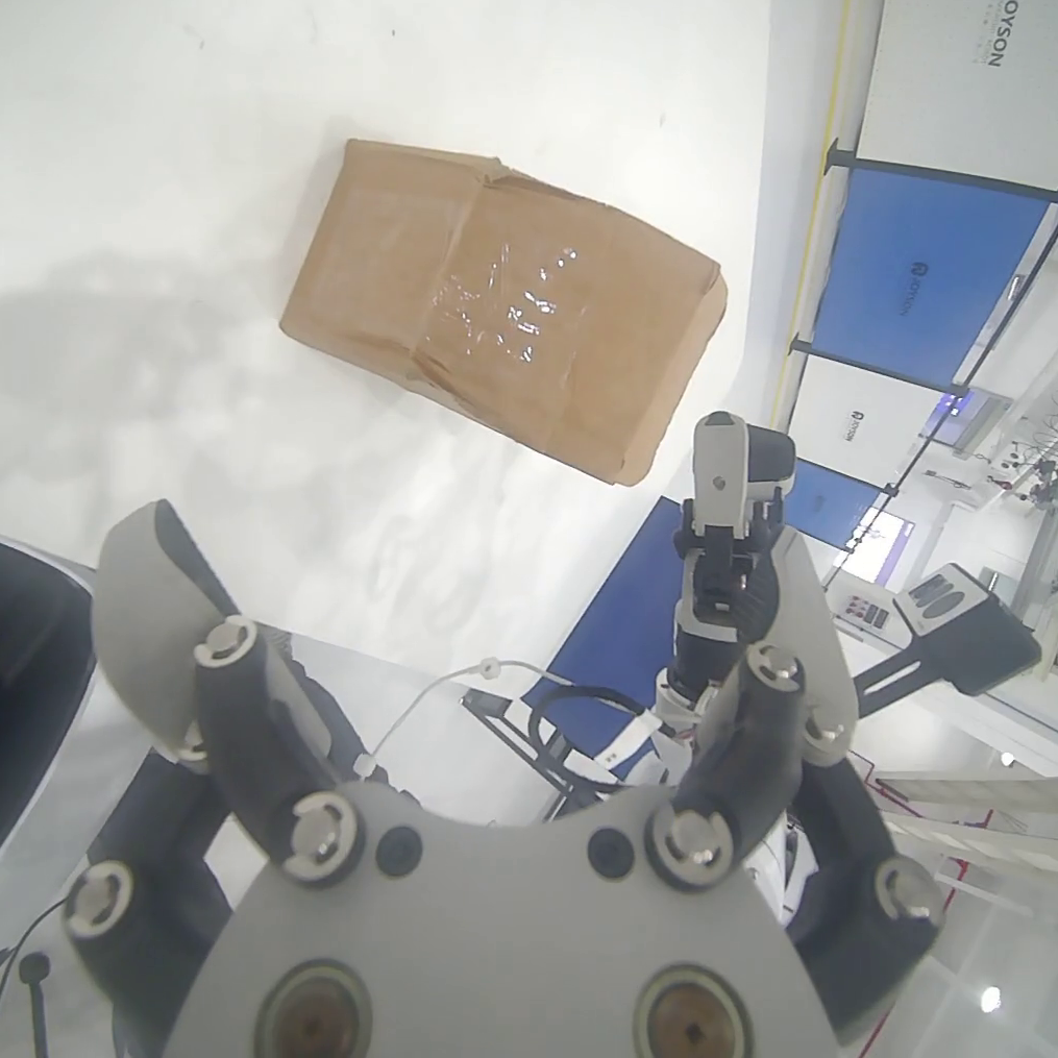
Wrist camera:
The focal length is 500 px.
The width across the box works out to 74 millimetres.
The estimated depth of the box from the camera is 158 millimetres.
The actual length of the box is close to 150 millimetres.
